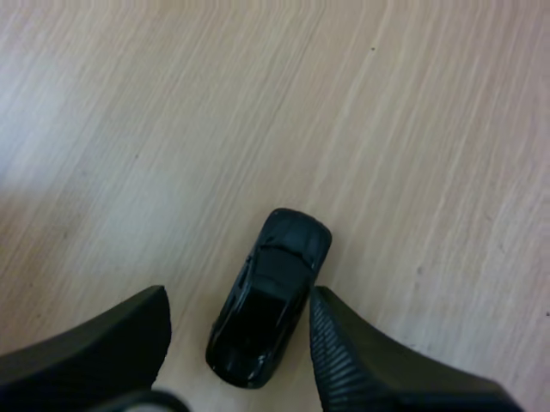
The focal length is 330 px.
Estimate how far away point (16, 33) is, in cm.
16.4
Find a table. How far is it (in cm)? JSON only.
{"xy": [387, 129], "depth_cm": 14.8}
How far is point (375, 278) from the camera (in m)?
0.14
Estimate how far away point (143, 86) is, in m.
0.16
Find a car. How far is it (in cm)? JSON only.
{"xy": [268, 296], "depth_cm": 12.0}
